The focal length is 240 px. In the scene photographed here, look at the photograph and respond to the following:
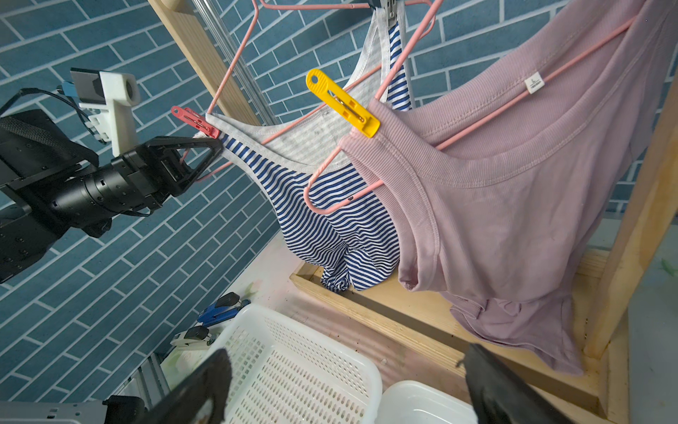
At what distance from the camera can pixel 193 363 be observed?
610mm

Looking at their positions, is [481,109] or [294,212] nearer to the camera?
[481,109]

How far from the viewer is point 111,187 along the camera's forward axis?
0.886 ft

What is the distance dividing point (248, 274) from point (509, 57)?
0.795 meters

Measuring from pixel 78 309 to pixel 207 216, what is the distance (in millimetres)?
354

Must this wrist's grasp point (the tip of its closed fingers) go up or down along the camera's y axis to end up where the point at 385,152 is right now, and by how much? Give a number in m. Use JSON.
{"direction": "up", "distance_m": 0.098}

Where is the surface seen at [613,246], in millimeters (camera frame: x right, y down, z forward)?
(270, 24, 236)

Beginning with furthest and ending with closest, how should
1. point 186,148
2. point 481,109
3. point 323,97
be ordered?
point 186,148, point 481,109, point 323,97

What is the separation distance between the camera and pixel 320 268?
655mm

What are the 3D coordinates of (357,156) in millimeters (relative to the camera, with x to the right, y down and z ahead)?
(12, -44, 179)

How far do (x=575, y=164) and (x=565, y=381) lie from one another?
269 mm

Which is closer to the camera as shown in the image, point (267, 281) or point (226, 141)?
point (226, 141)

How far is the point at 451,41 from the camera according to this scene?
44.0 centimetres

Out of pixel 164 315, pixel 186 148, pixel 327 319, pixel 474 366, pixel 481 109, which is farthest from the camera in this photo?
pixel 164 315

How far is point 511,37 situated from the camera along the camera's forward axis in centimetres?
38.6

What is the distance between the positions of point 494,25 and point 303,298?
63.2cm

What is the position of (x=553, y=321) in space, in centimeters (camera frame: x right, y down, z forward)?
(30.2, 13.6, 34.1)

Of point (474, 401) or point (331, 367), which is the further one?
point (331, 367)

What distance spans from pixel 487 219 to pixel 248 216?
0.798 m

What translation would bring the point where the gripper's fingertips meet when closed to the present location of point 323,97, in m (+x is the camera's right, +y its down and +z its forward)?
(-0.013, -0.126, 0.061)

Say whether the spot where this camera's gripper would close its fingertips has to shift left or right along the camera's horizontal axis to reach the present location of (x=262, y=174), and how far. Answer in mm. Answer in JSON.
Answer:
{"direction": "left", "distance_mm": 113}

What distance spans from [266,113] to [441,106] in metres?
0.798

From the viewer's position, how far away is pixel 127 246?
0.636 metres

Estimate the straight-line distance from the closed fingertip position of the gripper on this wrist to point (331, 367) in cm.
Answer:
37.1

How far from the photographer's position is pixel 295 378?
0.465m

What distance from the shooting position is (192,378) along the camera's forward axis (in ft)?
0.246

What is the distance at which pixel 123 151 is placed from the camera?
0.898 feet
